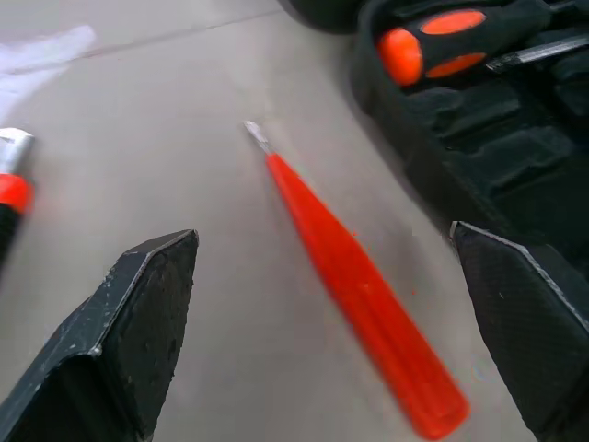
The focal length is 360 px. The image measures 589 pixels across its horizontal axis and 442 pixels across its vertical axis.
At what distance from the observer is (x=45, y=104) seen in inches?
5.53

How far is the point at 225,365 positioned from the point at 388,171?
9.1cm

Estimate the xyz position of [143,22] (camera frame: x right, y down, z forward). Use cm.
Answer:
(-7.1, -9.2, 16.6)

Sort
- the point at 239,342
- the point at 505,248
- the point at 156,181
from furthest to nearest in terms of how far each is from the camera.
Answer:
the point at 156,181
the point at 239,342
the point at 505,248

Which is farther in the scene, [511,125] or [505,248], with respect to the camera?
[511,125]

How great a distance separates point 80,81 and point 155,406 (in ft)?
0.449

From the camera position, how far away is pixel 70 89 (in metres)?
0.145

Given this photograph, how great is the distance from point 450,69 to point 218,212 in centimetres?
11.4

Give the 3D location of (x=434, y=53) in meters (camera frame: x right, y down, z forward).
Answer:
(0.057, -0.069, 0.148)

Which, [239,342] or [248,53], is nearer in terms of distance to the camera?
[239,342]

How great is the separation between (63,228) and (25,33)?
10.1 centimetres

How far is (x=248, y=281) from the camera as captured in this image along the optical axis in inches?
4.52

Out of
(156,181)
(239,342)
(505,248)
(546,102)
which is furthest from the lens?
(546,102)

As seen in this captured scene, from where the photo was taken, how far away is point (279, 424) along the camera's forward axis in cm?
9.5

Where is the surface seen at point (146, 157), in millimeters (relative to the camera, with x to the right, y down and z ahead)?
(-55, -23, 134)

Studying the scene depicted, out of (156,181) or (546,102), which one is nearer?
(156,181)

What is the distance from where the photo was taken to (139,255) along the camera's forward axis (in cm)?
7.2

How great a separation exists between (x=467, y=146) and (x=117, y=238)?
13.0cm

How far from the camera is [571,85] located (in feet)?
0.509

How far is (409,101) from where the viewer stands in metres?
0.137

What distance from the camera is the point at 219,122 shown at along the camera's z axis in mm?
145

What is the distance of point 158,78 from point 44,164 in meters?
0.057

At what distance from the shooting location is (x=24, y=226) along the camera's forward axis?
118 mm
